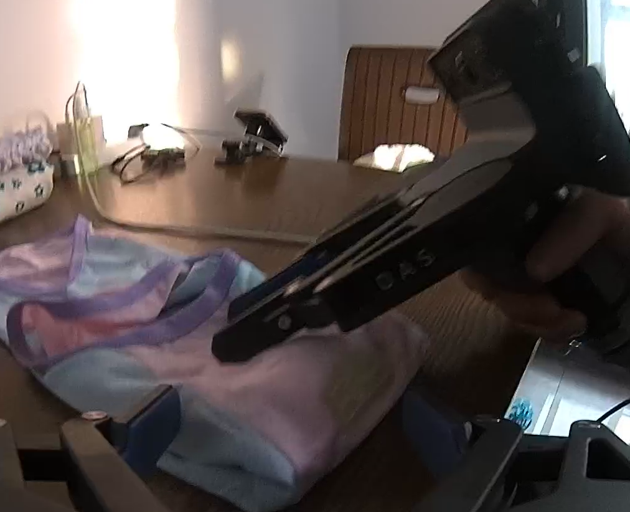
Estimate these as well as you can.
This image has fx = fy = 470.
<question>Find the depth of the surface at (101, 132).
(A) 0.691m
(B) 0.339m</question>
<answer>A</answer>
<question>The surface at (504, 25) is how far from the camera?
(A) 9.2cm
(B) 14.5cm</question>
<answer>B</answer>
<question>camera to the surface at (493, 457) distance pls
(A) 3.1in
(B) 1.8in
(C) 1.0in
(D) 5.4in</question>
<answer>A</answer>
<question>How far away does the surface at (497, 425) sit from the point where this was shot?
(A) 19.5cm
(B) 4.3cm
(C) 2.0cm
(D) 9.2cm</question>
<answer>D</answer>
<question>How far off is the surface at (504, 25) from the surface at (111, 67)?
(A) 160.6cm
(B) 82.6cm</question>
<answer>B</answer>
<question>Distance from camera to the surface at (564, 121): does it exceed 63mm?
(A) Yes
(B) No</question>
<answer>A</answer>
